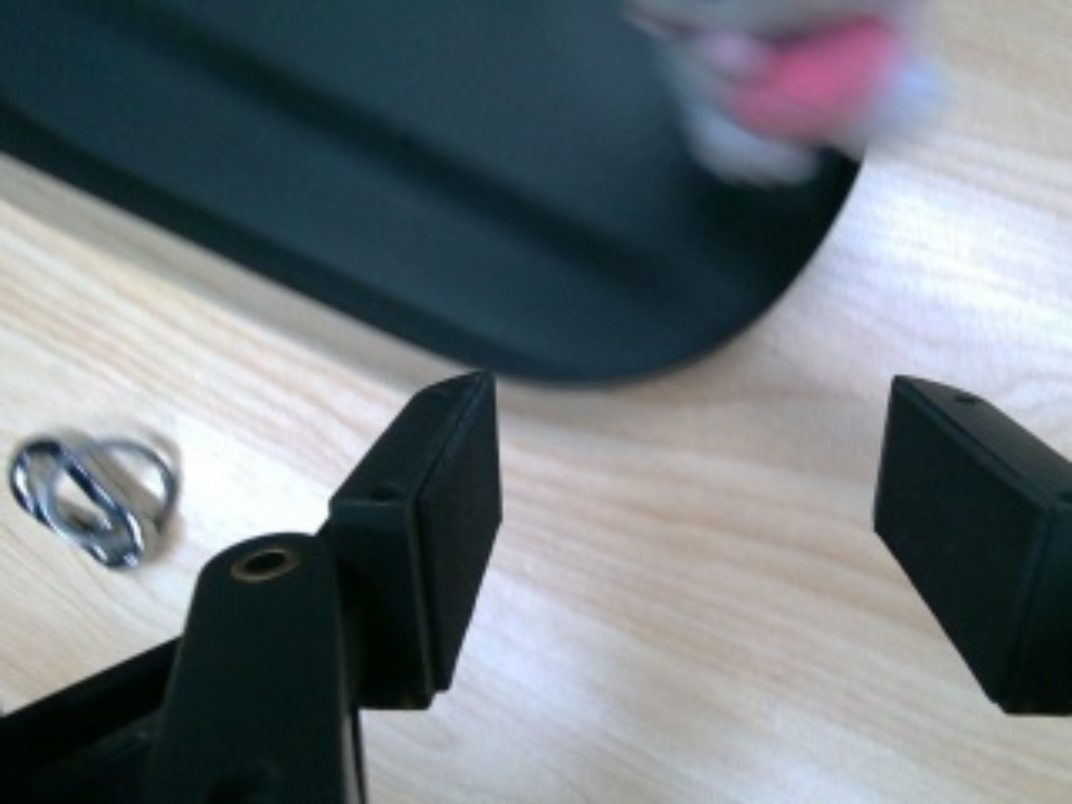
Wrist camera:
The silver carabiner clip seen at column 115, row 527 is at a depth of 8.0 inches.
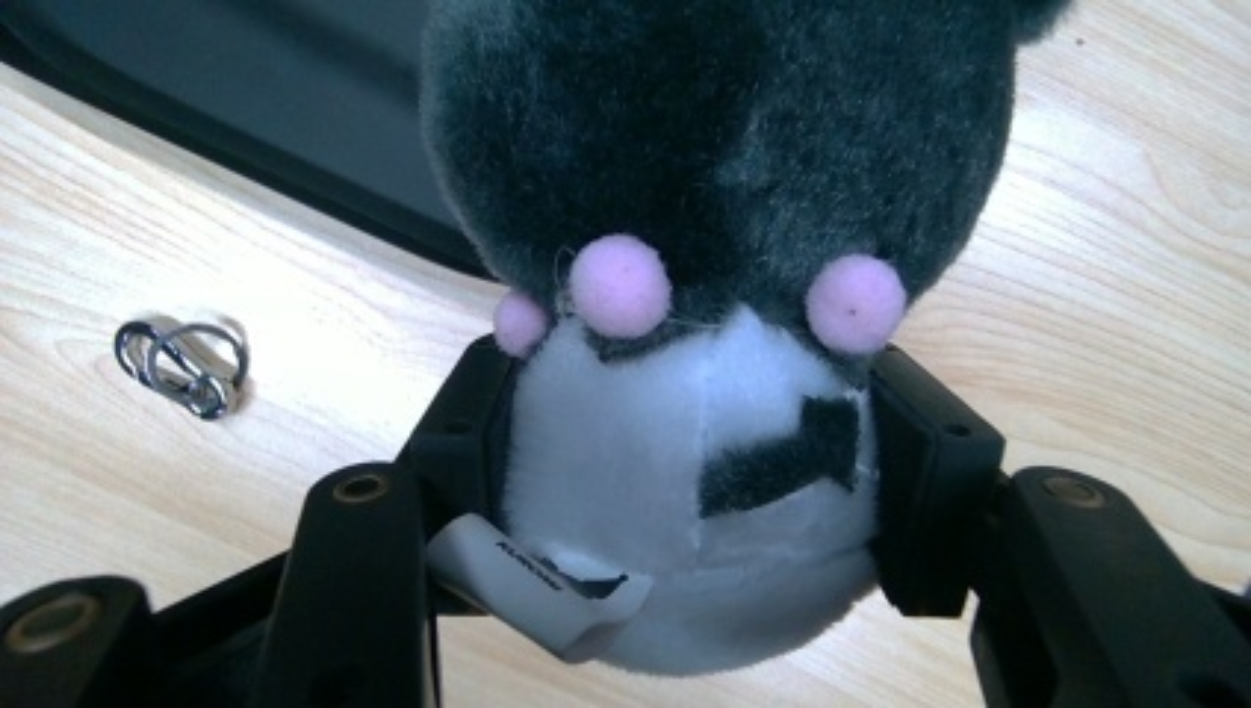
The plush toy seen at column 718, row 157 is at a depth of 2.6 inches.
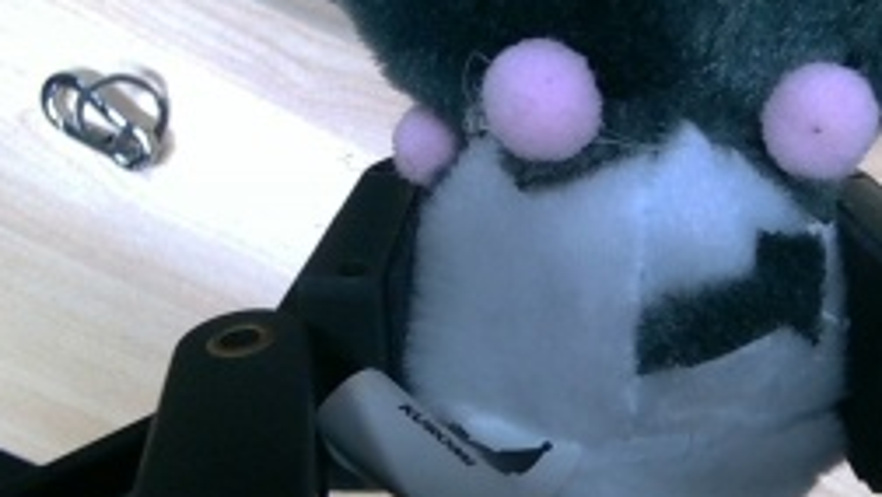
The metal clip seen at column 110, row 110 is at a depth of 11.1 inches.
